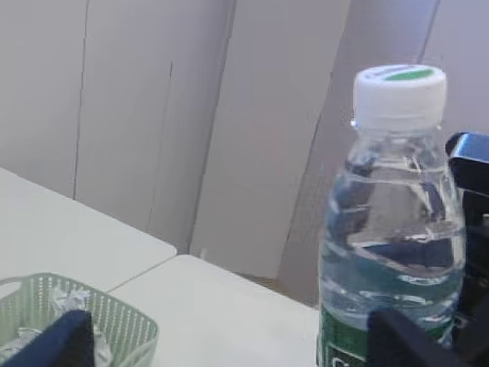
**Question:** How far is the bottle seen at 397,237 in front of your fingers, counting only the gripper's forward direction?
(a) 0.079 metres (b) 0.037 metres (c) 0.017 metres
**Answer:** a

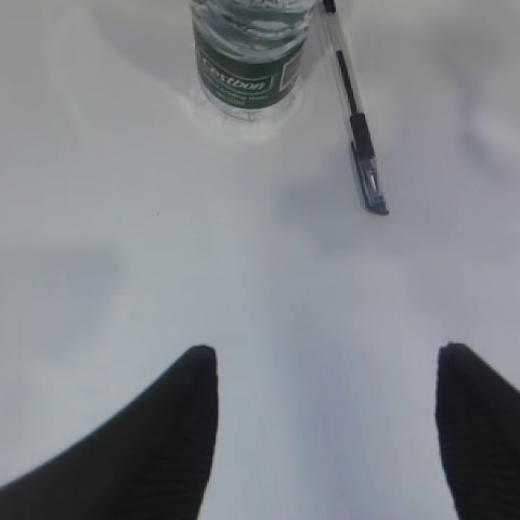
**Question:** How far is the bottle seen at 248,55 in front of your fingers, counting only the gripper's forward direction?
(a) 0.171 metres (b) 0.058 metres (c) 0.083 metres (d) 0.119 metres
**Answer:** a

